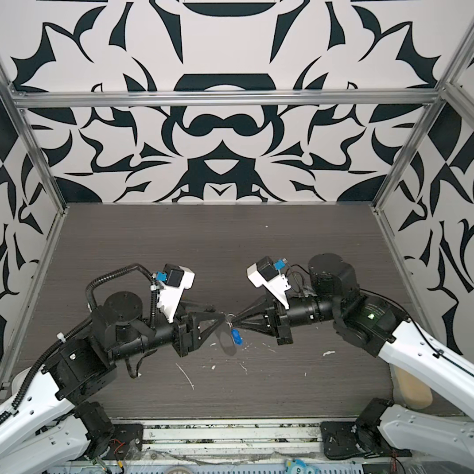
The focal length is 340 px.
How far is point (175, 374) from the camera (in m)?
0.856
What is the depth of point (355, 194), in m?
1.251
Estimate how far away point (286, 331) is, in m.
0.567
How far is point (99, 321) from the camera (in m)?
0.470
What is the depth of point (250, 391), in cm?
82.8
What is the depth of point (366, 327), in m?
0.510
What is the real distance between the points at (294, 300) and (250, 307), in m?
0.080
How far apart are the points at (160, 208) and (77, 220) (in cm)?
31.3
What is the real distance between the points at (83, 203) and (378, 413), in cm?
111.7
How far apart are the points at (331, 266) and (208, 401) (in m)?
0.483
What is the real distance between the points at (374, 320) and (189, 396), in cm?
50.1
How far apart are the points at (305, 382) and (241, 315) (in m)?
0.370
